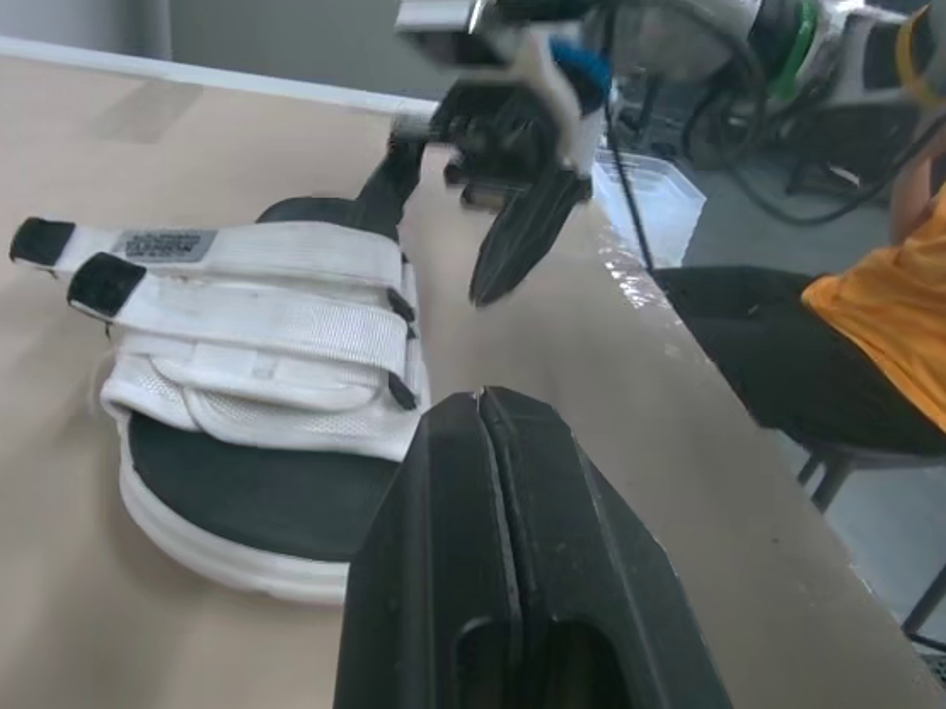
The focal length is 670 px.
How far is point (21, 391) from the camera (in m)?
0.257
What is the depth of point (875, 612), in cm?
22.4
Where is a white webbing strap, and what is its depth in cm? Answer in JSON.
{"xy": [309, 251], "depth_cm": 23.4}
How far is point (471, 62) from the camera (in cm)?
27.1
